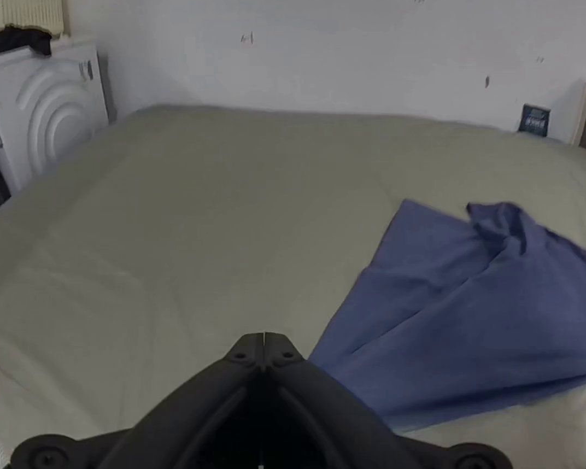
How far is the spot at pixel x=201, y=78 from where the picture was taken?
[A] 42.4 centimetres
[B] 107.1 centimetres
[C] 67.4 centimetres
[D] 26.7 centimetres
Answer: B
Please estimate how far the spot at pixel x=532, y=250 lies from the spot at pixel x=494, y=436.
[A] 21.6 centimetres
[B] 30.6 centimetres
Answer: B
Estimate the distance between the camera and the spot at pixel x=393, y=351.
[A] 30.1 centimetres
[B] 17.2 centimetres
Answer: A
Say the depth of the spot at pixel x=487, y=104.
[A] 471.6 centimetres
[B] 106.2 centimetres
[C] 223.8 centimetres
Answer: B
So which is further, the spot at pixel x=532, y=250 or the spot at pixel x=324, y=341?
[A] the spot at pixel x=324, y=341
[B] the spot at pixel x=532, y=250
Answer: B
